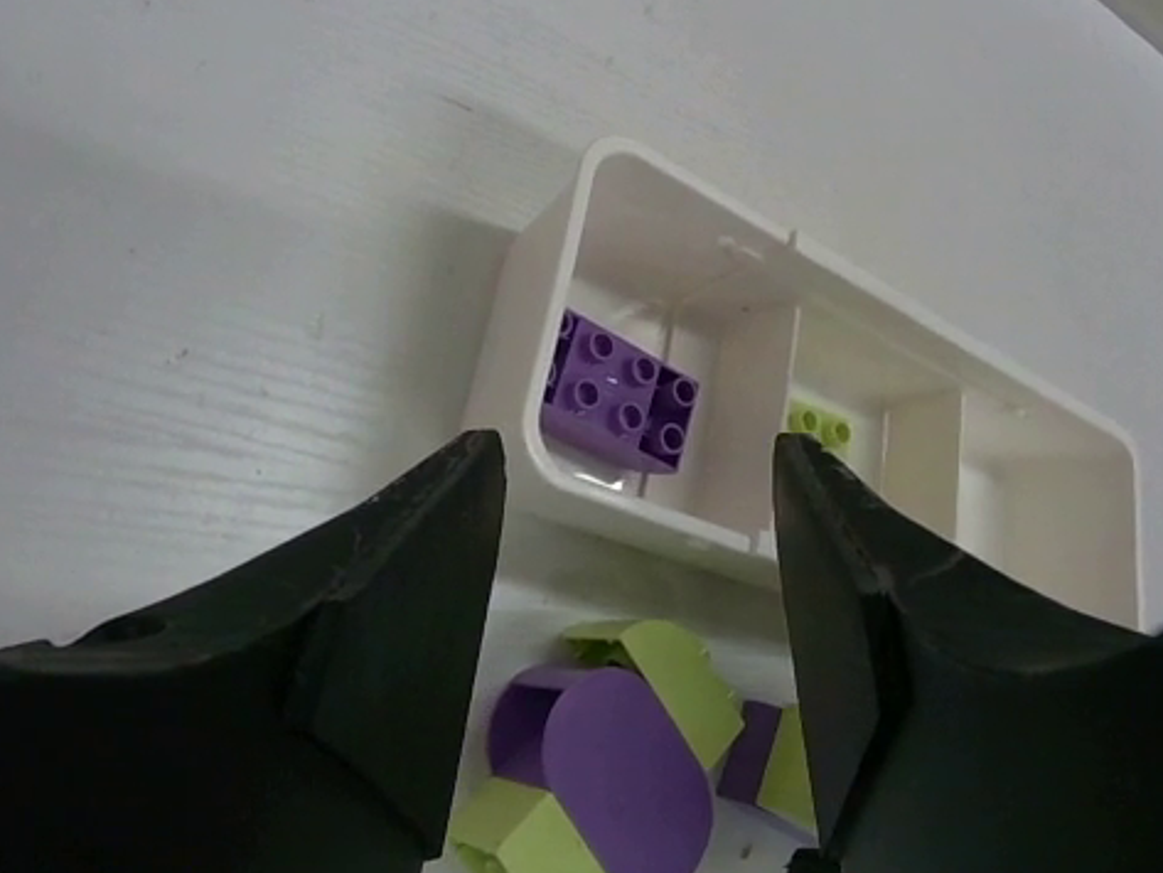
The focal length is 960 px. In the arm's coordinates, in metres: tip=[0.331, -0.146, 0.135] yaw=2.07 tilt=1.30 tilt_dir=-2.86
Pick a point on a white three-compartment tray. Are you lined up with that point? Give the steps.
White three-compartment tray: at (729, 296)
Going straight down, the gripper lands at: (357, 547)
Error right in the image ≈ 0.104 m
Error up in the image ≈ 0.087 m
Image right, in the arm's axes = (cos(yaw), sin(yaw)) = (cos(2.07), sin(2.07)) = (-0.479, 0.878)
Image up, in the arm's axes = (-sin(yaw), cos(yaw)) = (-0.878, -0.479)
Move = error right × image right + error up × image up = 0.104 × (-0.479, 0.878) + 0.087 × (-0.878, -0.479) = (-0.126, 0.050) m
Target = tip + move = (0.331, -0.146) + (-0.126, 0.050) = (0.205, -0.096) m
Distance to move = √((-0.126)² + 0.050²) = 0.136 m
Lined up (within 0.02 m)? 0.136 ≥ 0.02, so no
